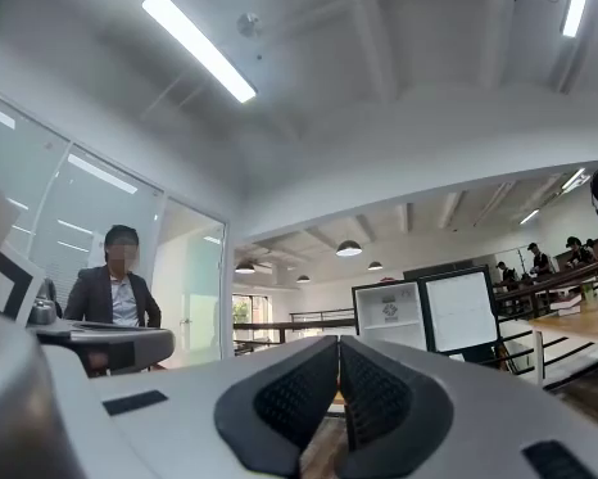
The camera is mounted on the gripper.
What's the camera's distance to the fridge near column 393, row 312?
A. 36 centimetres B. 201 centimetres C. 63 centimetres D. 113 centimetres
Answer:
D
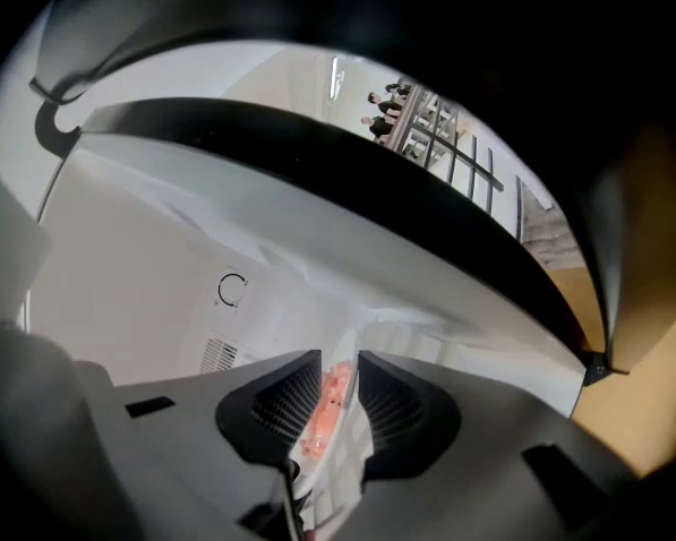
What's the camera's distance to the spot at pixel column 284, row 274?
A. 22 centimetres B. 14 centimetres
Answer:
A
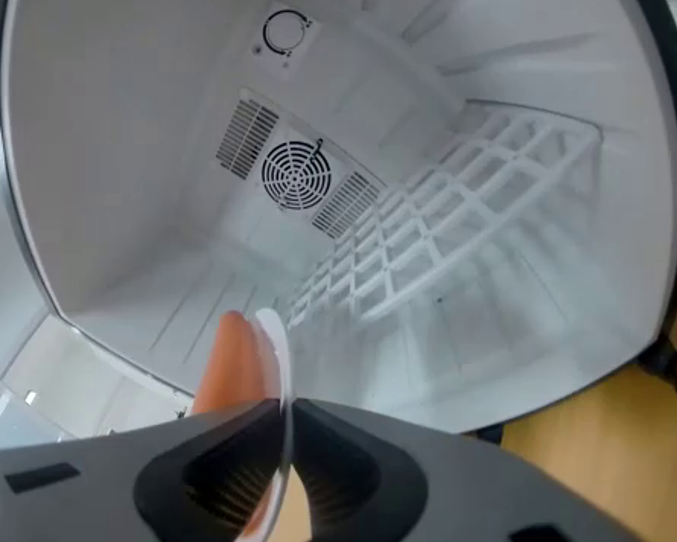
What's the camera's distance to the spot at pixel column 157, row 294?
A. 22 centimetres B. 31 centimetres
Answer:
A
